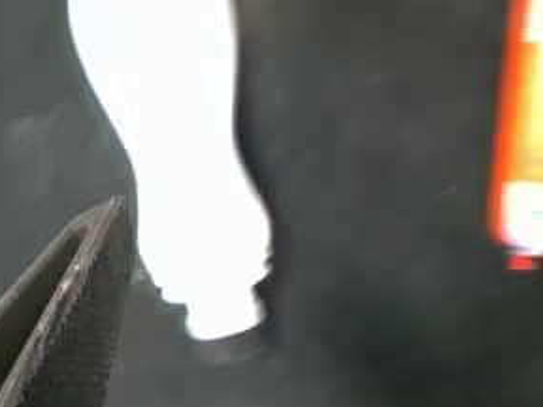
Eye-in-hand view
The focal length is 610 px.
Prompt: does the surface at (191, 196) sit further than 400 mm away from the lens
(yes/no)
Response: no

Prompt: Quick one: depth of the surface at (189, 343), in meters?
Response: 0.250 m

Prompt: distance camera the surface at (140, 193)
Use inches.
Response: 8.5 in

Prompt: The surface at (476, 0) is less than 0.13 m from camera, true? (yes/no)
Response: no

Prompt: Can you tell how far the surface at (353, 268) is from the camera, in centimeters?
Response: 24.3 cm

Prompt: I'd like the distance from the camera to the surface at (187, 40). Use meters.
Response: 0.210 m

